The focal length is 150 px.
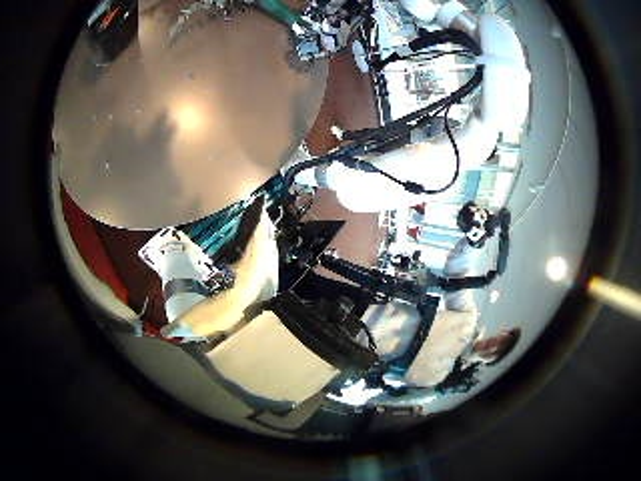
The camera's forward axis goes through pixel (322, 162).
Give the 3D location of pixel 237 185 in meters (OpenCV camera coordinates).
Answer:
(-0.182, 0.048, 0.295)

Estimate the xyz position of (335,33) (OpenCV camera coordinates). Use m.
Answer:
(0.033, -0.346, 0.324)

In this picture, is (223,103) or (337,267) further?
(337,267)

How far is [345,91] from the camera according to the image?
2.034 metres

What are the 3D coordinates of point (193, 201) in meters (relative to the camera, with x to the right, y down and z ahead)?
(-0.244, 0.072, 0.224)

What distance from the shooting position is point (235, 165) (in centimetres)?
28.9

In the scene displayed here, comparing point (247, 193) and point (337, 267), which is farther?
point (337, 267)

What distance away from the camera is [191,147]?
8.59 inches

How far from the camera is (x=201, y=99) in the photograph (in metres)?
0.220

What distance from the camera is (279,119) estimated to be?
365mm

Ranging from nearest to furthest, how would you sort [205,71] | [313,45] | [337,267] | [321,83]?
[205,71]
[313,45]
[321,83]
[337,267]

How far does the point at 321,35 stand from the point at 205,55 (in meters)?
0.278

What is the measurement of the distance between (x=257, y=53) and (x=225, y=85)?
0.389 ft

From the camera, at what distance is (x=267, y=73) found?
0.322 meters

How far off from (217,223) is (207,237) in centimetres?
4.7

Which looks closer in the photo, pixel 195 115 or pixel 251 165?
pixel 195 115

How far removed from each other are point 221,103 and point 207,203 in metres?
0.199

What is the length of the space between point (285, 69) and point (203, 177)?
1.080 ft

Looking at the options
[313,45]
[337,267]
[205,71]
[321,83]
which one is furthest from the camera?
[337,267]

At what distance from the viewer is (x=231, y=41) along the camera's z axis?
23.7 centimetres

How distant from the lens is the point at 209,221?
304 millimetres

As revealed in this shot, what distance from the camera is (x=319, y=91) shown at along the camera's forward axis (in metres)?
0.470

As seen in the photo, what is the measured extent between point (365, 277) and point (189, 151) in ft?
2.625
